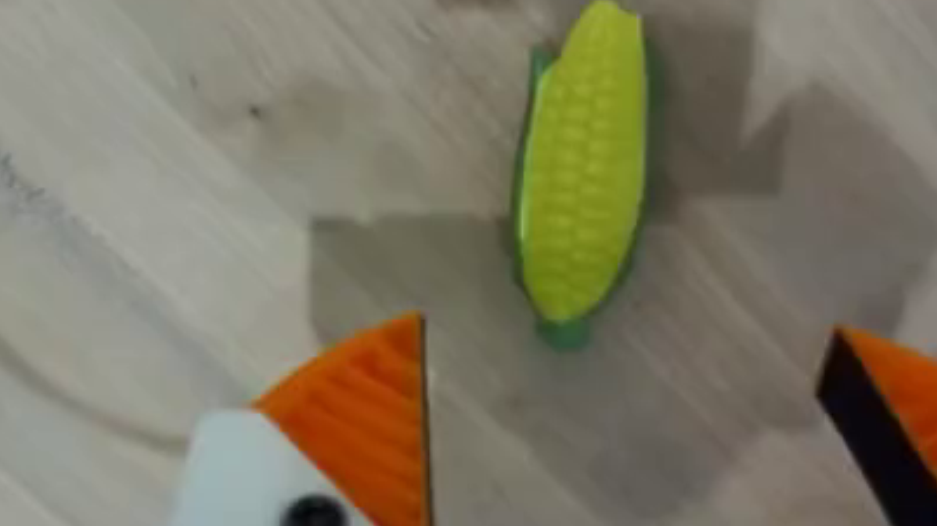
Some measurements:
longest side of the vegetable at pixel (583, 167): 10 centimeters
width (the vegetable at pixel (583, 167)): 4 centimeters
